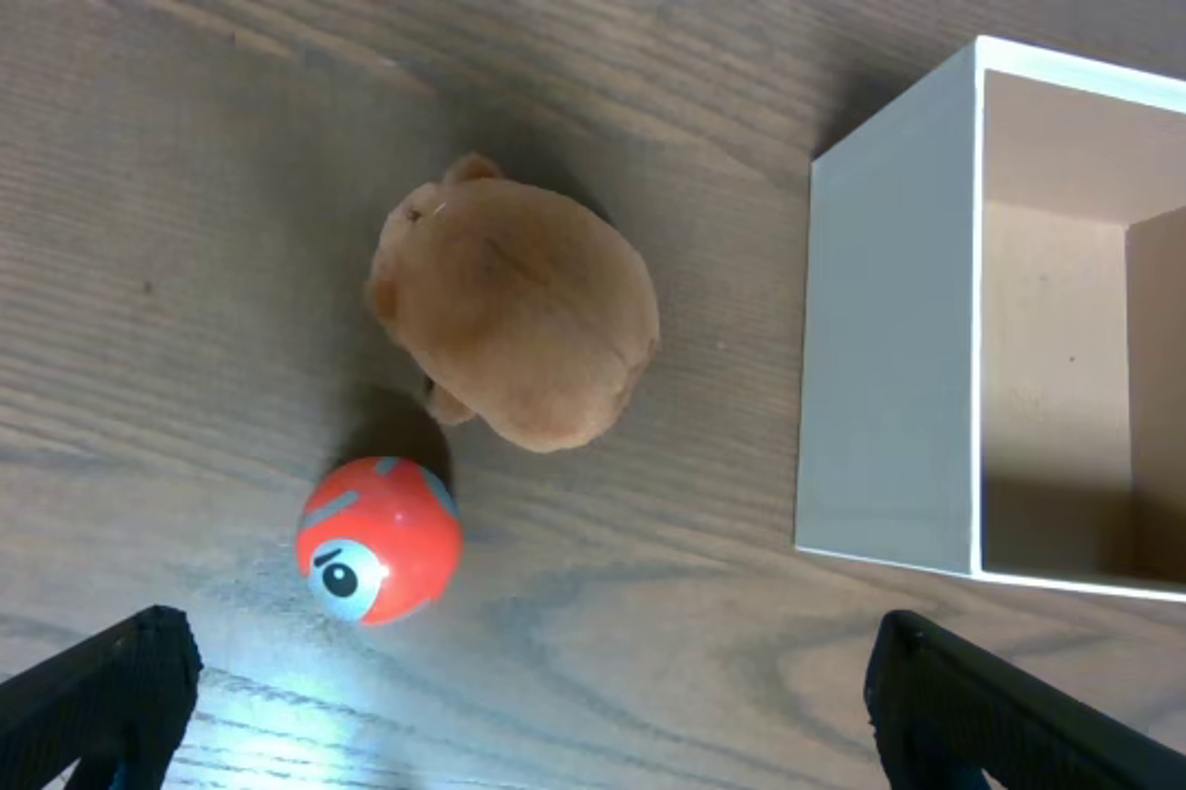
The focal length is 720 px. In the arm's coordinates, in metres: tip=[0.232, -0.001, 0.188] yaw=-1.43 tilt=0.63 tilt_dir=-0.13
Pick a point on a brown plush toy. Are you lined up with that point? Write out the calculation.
Brown plush toy: pixel (508, 288)
Where the gripper would land, going straight down: (432, 558)
Gap right in the image ≈ 0.020 m
Gap up in the image ≈ 0.087 m
Image right, in the arm's axes = (cos(yaw), sin(yaw)) = (cos(-1.43), sin(-1.43)) = (0.140, -0.990)
Image up, in the arm's axes = (-sin(yaw), cos(yaw)) = (0.990, 0.140)
Move = gap right · image right + gap up · image up = 0.020 · (0.140, -0.990) + 0.087 · (0.990, 0.140) = (0.089, -0.008) m
New position = tip + move = (0.232, -0.001) + (0.089, -0.008) = (0.321, -0.009) m
Length of the move = √(0.089² + (-0.008)²) = 0.089 m
Lined up (within 0.02 m)? 0.089 ≥ 0.02, so no
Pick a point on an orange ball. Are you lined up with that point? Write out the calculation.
Orange ball: pixel (381, 536)
Where the gripper would land, going straight down: (432, 558)
Gap right in the image ≈ -0.017 m
Gap up in the image ≈ 0.007 m
Image right, in the arm's axes = (cos(yaw), sin(yaw)) = (cos(-1.43), sin(-1.43)) = (0.140, -0.990)
Image up, in the arm's axes = (-sin(yaw), cos(yaw)) = (0.990, 0.140)
Move = gap right · image right + gap up · image up = -0.017 · (0.140, -0.990) + 0.007 · (0.990, 0.140) = (0.005, 0.018) m
New position = tip + move = (0.232, -0.001) + (0.005, 0.018) = (0.237, 0.017) m
Length of the move = √(0.005² + 0.018²) = 0.019 m
Lined up (within 0.02 m)? 0.019 < 0.02, so yes
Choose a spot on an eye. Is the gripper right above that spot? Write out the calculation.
Eye: pixel (348, 569)
Where the gripper would land, going straight down: (432, 558)
Gap right in the image ≈ -0.027 m
Gap up in the image ≈ -0.003 m
Image right, in the arm's axes = (cos(yaw), sin(yaw)) = (cos(-1.43), sin(-1.43)) = (0.140, -0.990)
Image up, in the arm's axes = (-sin(yaw), cos(yaw)) = (0.990, 0.140)
Move = gap right · image right + gap up · image up = -0.027 · (0.140, -0.990) + (-0.003) · (0.990, 0.140) = (-0.007, 0.026) m
New position = tip + move = (0.232, -0.001) + (-0.007, 0.026) = (0.225, 0.025) m
Length of the move = √((-0.007)² + 0.026²) = 0.027 m
Lined up (within 0.02 m)? 0.027 ≥ 0.02, so no
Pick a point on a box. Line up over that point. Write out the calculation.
Box: pixel (1011, 418)
Where the gripper would land, going straight down: (432, 558)
Gap right in the image ≈ 0.282 m
Gap up in the image ≈ 0.061 m
Image right, in the arm's axes = (cos(yaw), sin(yaw)) = (cos(-1.43), sin(-1.43)) = (0.140, -0.990)
Image up, in the arm's axes = (-sin(yaw), cos(yaw)) = (0.990, 0.140)
Move = gap right · image right + gap up · image up = 0.282 · (0.140, -0.990) + 0.061 · (0.990, 0.140) = (0.100, -0.271) m
New position = tip + move = (0.232, -0.001) + (0.100, -0.271) = (0.332, -0.272) m
Length of the move = √(0.100² + (-0.271)²) = 0.289 m
Lined up to begin with (within 0.02 m)? 0.289 ≥ 0.02, so no
